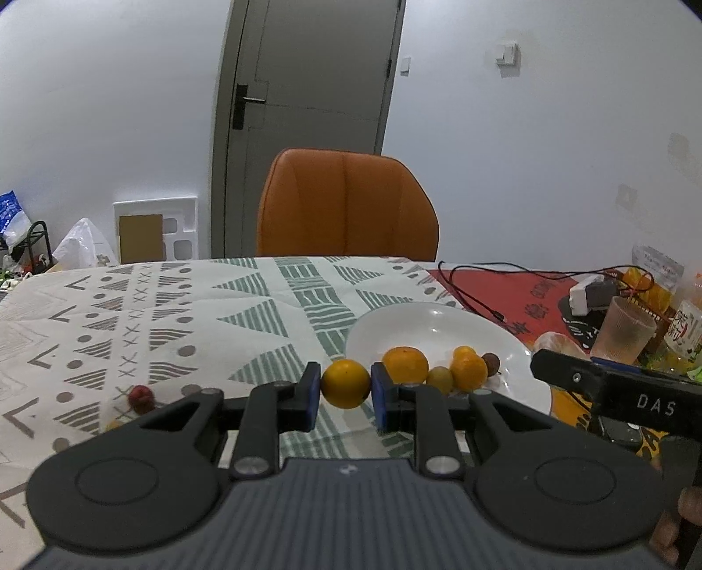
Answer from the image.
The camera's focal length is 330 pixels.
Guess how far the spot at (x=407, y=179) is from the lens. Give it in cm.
81.7 centimeters

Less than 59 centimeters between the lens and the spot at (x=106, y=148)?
No

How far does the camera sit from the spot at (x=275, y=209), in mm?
646 millimeters

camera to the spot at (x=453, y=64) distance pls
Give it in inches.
41.2 inches

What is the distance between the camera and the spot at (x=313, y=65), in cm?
133.3 centimeters

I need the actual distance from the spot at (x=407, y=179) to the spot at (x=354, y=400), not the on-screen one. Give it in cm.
78.3 centimeters

